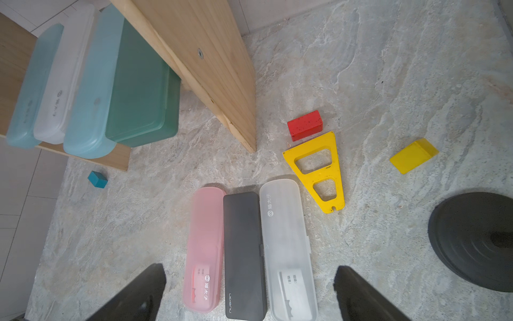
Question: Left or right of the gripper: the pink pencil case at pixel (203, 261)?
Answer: Measured against the claw, the pink pencil case at pixel (203, 261) lies left.

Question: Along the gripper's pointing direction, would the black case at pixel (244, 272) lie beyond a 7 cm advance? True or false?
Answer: True

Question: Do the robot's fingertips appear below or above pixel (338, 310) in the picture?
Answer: The robot's fingertips appear above pixel (338, 310) in the picture.

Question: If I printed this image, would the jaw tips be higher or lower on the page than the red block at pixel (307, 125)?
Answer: In the image, the jaw tips appear lower than the red block at pixel (307, 125).

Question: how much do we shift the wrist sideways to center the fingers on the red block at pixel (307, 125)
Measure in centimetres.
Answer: Compared with the fingertips, the red block at pixel (307, 125) sits off to the side by 10.5 cm right.

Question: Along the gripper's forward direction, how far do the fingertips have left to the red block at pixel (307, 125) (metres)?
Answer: The approach-axis offset between the TCP and the red block at pixel (307, 125) is 0.268 m.

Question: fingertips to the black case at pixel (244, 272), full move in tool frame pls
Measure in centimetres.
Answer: The TCP reaches the black case at pixel (244, 272) after a tool-frame translation of 0.8 cm left, 20.1 cm down and 14.4 cm forward.

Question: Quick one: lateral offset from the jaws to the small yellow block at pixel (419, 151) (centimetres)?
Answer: Seen from the wrist camera, the small yellow block at pixel (419, 151) is offset from the fingertips by 24.8 cm right.

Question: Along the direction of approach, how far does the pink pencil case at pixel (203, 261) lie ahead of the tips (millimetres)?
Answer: Projected onto the approach axis, the distance from the fingertips to the pink pencil case at pixel (203, 261) comes to 180 mm.

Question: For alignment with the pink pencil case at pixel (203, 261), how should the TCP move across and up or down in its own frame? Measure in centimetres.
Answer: In the tool frame, pointing the fingers straight at the pink pencil case at pixel (203, 261) calls for a shift of 9.0 cm left and 22.0 cm down.

